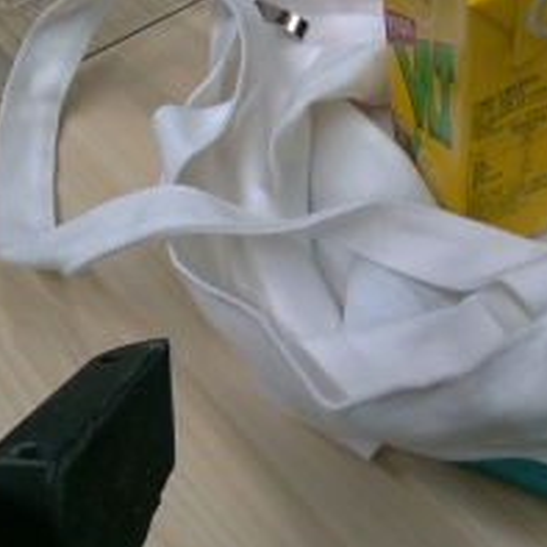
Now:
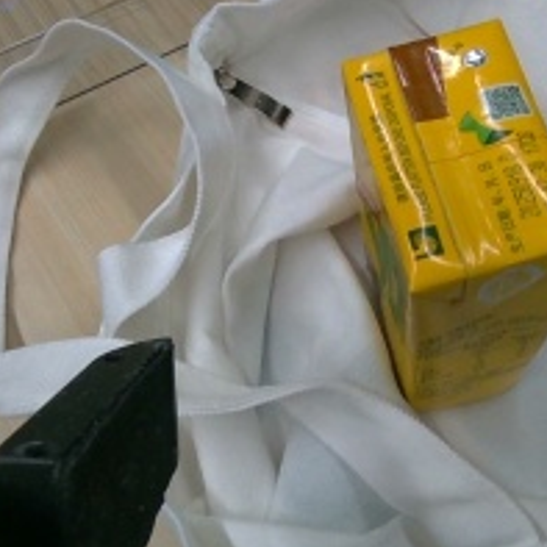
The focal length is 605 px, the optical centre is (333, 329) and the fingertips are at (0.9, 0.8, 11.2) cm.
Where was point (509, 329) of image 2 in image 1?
out of view
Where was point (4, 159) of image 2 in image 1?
[42, 101]
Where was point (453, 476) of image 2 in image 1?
[520, 252]
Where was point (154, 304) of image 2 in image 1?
[209, 151]
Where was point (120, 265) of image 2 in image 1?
[175, 119]
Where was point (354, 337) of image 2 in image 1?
[397, 184]
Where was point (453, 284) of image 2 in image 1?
[506, 1]
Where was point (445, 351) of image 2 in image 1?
[496, 128]
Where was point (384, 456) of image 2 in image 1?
[447, 258]
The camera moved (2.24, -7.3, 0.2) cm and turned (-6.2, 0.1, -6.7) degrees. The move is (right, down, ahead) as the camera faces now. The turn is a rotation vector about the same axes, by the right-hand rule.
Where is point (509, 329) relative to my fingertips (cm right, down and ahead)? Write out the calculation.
In image 1: out of view, so can't triangulate
Depth ~ 15.3 cm
Right of the camera = (x - centre x) * depth / focal length = (509 - 333) * 15.3 / 605 = 4.5 cm
Down from the camera = (y - centre y) * depth / focal length = (329 - 329) * 15.3 / 605 = 0.0 cm
Offset = (right, down, depth) - fingertips = (4.5, 0.0, 15.3) - (0.9, 0.8, 11.2) = (3.6, -0.8, 4.1) cm
Between the fingers? no
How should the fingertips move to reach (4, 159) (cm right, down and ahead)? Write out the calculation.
In image 1: (42, 101)
Lens distortion: small
With the camera's turn undone = (42, 101) rotated by (6.2, -0.1, 6.7) degrees = (60, -12)
Shift in y = -12 - 159 = -171 px
Pixels from centre = -12 - 329 = -341 px
Depth = (focal length * move down - pixels from centre * move ahead) / shift = (605 * (-7.3) - (-341) * 0.2) / (-171) = (-4416.5 - (-68.2)) / (-171) = -4348.3 / (-171) = 25.4 cm
Right of the camera ~ -14.0 cm
Down from the camera ~ -7.2 cm
Offset = (right, down, depth) - fingertips = (-14.0, -7.2, 25.4) - (0.9, 0.8, 11.2) = (-14.9, -8.0, 14.2) cm
Between the fingers? no
